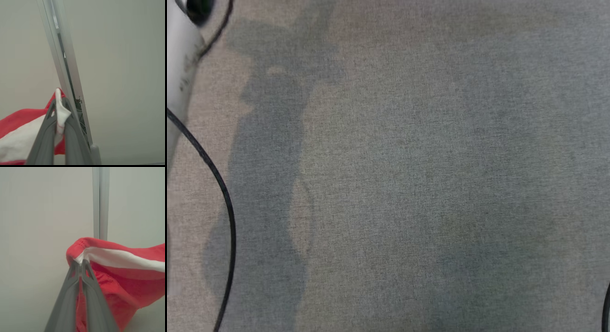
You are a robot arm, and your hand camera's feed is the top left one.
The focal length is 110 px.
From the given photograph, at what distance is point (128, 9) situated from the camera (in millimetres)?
304

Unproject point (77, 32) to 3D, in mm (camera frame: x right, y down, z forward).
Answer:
(-15, -133, 313)

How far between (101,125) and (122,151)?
15.2cm

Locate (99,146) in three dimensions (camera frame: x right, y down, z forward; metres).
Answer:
(0.067, 0.251, 0.446)

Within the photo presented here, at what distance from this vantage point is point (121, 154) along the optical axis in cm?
45.6

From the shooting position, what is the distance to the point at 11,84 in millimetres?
351

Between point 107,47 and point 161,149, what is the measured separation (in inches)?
16.69

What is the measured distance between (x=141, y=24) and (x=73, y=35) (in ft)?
0.55

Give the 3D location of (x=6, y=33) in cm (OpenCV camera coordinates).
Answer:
(-22.3, -14.8, 30.6)

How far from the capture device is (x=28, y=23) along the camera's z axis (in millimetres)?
303

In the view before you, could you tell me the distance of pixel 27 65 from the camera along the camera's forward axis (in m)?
0.34

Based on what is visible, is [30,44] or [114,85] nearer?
[30,44]

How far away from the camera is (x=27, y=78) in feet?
1.14

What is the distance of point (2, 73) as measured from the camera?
33.8cm

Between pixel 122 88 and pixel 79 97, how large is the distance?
0.431 feet

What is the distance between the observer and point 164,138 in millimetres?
432

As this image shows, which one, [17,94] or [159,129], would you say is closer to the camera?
[17,94]

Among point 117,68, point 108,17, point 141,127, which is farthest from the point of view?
point 141,127

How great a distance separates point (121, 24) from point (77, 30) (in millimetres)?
110

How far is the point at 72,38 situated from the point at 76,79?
0.383 feet

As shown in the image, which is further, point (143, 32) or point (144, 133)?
point (144, 133)

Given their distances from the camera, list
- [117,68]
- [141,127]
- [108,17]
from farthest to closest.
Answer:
[141,127] > [117,68] > [108,17]

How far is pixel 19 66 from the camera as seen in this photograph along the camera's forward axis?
1.104ft
